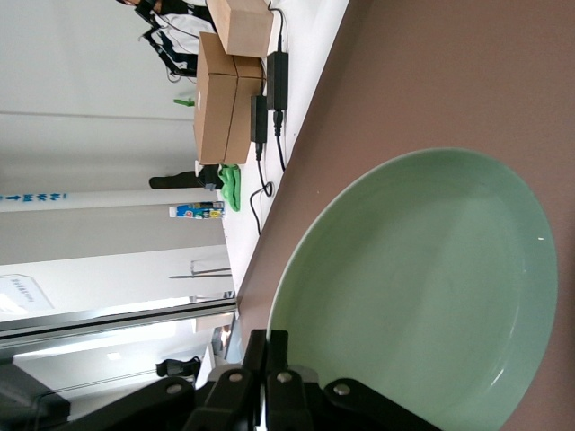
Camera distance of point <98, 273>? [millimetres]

The range from the camera to point <98, 273> is 2607 millimetres.

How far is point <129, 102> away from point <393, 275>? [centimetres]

In the real scene, point <129, 102> and point <393, 275> are separated by 248.5 centimetres, point to point.

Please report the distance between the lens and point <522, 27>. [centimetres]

In this image, the depth of point <522, 27> is roughly 23.9 centimetres.

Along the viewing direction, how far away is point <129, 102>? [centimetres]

The range from the camera to point <129, 102> is 226.3 centimetres.

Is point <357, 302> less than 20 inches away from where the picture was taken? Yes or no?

Yes.

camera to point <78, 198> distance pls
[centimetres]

In this image, the depth of point <78, 198> is roughly 260.4 centimetres.

